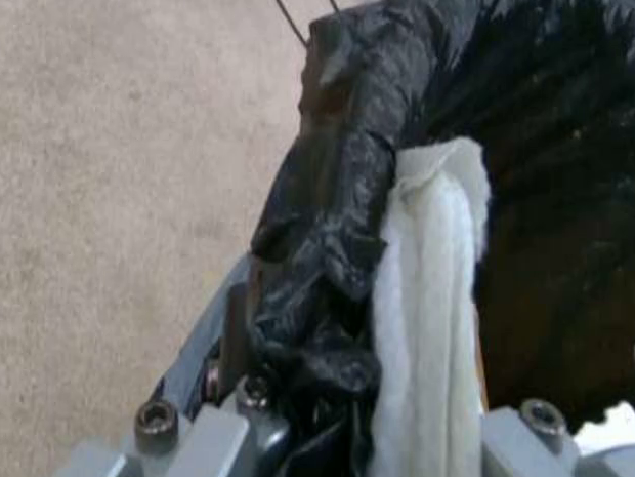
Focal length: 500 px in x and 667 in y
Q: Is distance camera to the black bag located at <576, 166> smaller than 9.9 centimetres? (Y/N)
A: N
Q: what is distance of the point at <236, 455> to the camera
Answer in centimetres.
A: 7.9 centimetres
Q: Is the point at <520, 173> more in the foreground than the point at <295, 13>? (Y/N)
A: Y
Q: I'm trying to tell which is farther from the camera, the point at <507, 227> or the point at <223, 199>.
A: the point at <223, 199>
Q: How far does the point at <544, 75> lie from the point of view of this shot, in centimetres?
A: 16.9 centimetres
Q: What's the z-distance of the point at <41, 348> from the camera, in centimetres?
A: 45.5 centimetres
